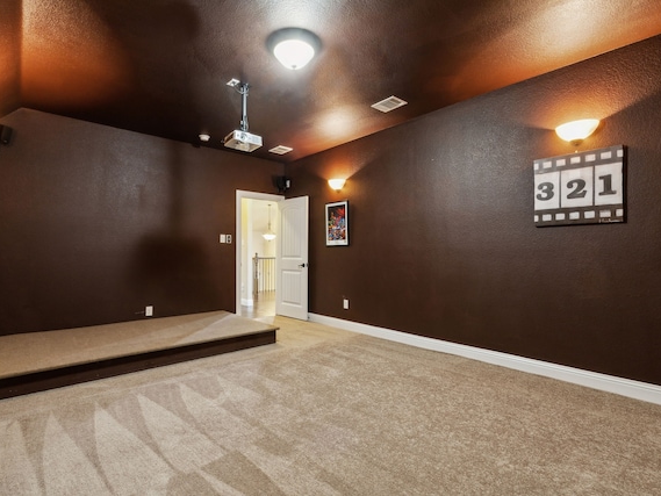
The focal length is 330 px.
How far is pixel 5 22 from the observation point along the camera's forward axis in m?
2.09

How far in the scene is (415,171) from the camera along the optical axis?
4.26 m

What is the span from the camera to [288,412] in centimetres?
241

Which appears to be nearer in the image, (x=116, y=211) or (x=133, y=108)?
(x=133, y=108)

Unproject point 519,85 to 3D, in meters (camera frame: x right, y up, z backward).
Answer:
(1.86, 1.60, -3.38)

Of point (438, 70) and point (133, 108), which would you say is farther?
point (133, 108)

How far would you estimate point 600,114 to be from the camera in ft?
9.71

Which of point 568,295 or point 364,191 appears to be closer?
point 568,295

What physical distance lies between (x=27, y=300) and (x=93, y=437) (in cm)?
265

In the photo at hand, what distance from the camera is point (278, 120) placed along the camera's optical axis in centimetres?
407

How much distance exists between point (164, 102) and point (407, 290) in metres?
3.59

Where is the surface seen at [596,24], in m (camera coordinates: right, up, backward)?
(1.93, 1.62, -2.52)

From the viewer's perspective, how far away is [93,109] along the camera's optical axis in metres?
3.67

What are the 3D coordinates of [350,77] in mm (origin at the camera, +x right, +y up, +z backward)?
(175, 1587, -3106)

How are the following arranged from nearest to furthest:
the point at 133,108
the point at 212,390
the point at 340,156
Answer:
the point at 212,390, the point at 133,108, the point at 340,156

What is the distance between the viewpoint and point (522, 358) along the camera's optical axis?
337cm

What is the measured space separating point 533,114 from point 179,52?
326 cm

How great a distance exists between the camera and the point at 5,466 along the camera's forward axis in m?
1.72

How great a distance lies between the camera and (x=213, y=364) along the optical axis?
341 cm

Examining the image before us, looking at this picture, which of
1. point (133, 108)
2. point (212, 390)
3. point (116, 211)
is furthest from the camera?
point (116, 211)

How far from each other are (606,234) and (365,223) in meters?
2.69

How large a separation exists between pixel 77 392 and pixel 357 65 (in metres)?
3.65

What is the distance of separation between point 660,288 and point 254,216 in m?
8.35
